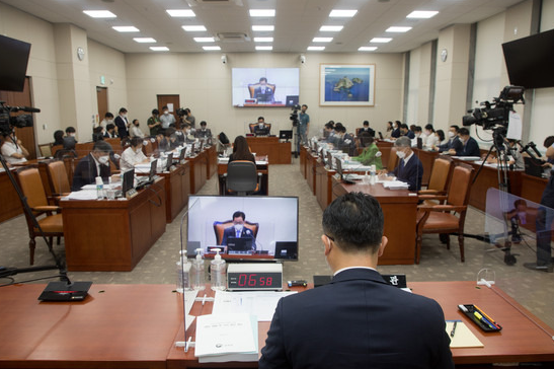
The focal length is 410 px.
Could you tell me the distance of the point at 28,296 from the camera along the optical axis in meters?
2.10

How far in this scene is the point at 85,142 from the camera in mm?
10468

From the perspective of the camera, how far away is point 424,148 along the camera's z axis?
33.1 feet

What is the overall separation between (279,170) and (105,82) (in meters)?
6.32

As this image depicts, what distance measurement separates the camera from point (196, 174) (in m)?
8.09

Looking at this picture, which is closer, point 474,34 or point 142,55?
point 474,34

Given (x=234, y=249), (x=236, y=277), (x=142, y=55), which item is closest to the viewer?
(x=236, y=277)

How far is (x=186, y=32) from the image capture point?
11046mm

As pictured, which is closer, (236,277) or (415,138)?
(236,277)

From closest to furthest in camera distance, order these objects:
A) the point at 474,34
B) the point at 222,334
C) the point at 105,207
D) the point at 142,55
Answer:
the point at 222,334 → the point at 105,207 → the point at 474,34 → the point at 142,55

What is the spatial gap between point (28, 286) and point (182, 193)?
463cm

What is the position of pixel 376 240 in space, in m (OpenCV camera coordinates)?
(0.30, 0.17, 1.24)

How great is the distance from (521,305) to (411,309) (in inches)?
50.7

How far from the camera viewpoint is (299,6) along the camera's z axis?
8.36m

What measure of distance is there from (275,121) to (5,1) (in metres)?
8.72

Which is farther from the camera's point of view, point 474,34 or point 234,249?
point 474,34

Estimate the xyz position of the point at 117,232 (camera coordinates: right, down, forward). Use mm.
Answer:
(-1590, 482, 4123)

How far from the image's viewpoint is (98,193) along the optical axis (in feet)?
13.5

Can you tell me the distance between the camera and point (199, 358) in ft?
5.14

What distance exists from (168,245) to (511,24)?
795 cm

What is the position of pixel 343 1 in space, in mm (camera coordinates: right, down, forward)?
(1289, -3523, 7989)

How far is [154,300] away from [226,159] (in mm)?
5268

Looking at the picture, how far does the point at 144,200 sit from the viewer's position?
463cm
